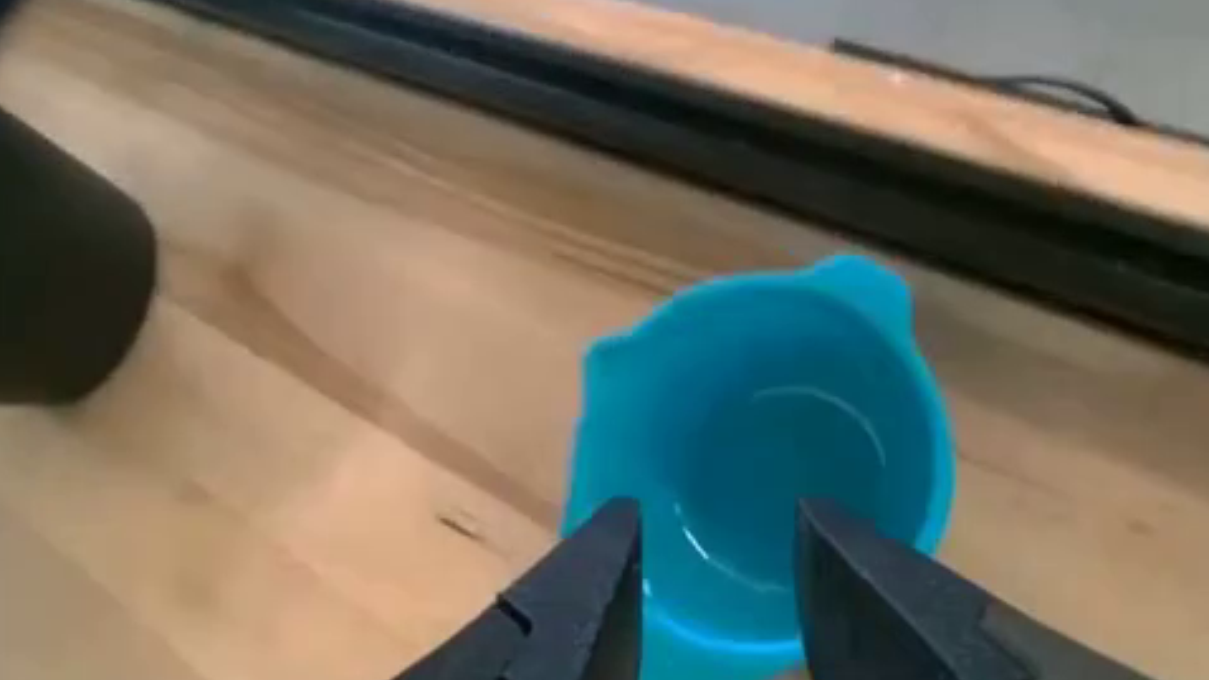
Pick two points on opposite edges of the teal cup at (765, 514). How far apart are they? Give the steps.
True size ≈ 7.2 cm
Endpoints: (705, 284), (803, 658)
Size in the image = √((803 − 705)² + (658 − 284)²) = 387 px
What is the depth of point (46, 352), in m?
0.255
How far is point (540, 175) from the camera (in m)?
0.234
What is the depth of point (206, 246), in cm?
27.7
